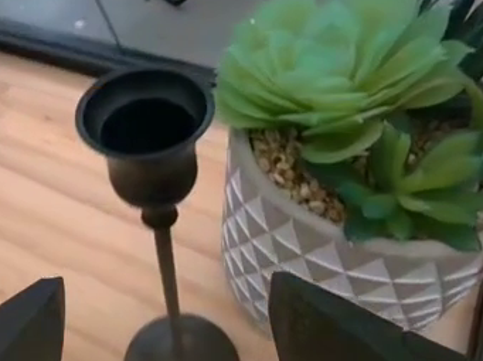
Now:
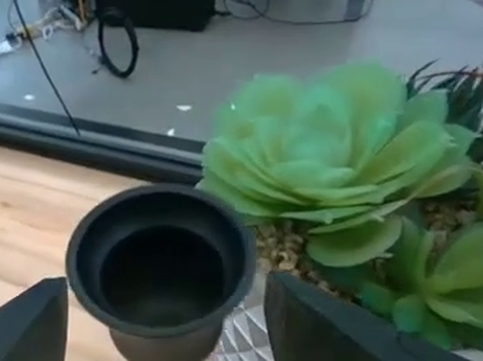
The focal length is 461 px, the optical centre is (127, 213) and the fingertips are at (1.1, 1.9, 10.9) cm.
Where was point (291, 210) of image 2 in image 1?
[286, 113]
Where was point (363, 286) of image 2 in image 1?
[343, 183]
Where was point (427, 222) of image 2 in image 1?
[417, 133]
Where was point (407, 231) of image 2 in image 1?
[387, 134]
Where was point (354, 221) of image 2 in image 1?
[338, 123]
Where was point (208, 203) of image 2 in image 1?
[188, 78]
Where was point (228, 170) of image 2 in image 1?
[238, 78]
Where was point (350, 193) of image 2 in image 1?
[338, 98]
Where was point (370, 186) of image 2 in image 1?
[359, 93]
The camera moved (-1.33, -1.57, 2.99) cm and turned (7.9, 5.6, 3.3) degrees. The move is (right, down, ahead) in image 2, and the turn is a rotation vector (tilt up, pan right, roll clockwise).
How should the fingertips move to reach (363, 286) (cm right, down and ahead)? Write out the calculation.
In image 1: (343, 183)
Lens distortion: small
Corrected for the turn = (343, 183) rotated by (-7.9, -5.6, -3.3) degrees = (290, 236)
Disparity in x = 290 - 363 = -73 px
Pixels from centre = 290 - 127 = 163 px
Depth = (focal length · move right - pixels from centre · move ahead) / disparity = (461 · (-1.33) - 163 · 2.99) / (-73) = (-613.13 - 487.37) / (-73) = -1100.5 / (-73) = 15.1 cm
Right of the camera = (x - centre x) · depth / focal length = (363 - 127) · 15.1 / 461 = 7.7 cm
Down from the camera = (y - centre y) · depth / focal length = (286 - 213) · 15.1 / 461 = 2.4 cm
Offset = (right, down, depth) - fingertips = (7.7, 2.4, 15.1) - (1.1, 1.9, 10.9) = (6.6, 0.5, 4.2) cm
Between the fingers? no
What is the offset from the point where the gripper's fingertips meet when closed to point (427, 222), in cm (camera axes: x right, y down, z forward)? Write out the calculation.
In image 1: (417, 133)
Lens distortion: small
Corrected for the turn = (417, 133) rotated by (-7.9, -5.6, -3.3) degrees = (351, 186)
Disparity in x = 351 - 427 = -76 px
Pixels from centre = 351 - 127 = 224 px
Depth = (focal length · move right - pixels from centre · move ahead) / disparity = (461 · (-1.33) - 224 · 2.99) / (-76) = (-613.13 - 669.76) / (-76) = -1282.89 / (-76) = 16.9 cm
Right of the camera = (x - centre x) · depth / focal length = (427 - 127) · 16.9 / 461 = 11.0 cm
Down from the camera = (y - centre y) · depth / focal length = (222 - 213) · 16.9 / 461 = 0.3 cm
Offset = (right, down, depth) - fingertips = (11.0, 0.3, 16.9) - (1.1, 1.9, 10.9) = (9.9, -1.6, 6.0) cm
Between the fingers? no
